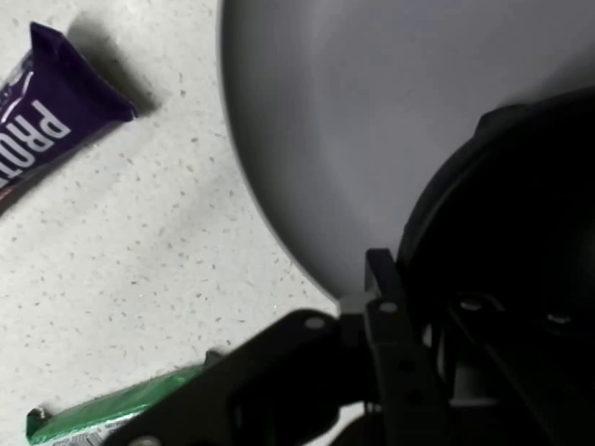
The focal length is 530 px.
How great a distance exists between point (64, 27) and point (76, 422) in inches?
7.58

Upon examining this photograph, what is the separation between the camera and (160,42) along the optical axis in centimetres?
21.5

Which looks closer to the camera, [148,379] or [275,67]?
[275,67]

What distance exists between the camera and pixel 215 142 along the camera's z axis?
228 mm

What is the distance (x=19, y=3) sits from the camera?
215 millimetres

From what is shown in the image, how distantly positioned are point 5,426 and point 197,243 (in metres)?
0.169

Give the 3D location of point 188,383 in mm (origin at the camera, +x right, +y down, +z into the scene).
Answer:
(-20, 30, 98)

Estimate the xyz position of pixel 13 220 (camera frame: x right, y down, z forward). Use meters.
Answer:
(-0.135, -0.001, 0.253)

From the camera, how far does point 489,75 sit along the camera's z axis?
0.204 meters

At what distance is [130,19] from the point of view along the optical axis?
21.3 cm

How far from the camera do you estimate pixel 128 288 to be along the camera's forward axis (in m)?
0.260

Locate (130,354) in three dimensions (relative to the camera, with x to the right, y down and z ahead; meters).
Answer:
(-0.087, 0.069, 0.274)

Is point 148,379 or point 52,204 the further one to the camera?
point 148,379

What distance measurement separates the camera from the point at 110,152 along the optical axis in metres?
0.235

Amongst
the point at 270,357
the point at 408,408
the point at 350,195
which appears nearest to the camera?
the point at 408,408

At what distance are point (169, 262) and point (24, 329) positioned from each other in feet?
0.300

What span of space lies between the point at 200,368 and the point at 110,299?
0.057 m

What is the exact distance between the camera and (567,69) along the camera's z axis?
0.658ft

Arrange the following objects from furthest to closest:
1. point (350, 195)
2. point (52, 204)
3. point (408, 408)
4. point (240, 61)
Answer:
point (52, 204) → point (350, 195) → point (240, 61) → point (408, 408)

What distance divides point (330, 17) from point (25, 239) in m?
0.176

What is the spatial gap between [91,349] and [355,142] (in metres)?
0.174

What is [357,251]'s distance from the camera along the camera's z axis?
233 millimetres

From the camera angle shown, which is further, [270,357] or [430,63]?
[430,63]
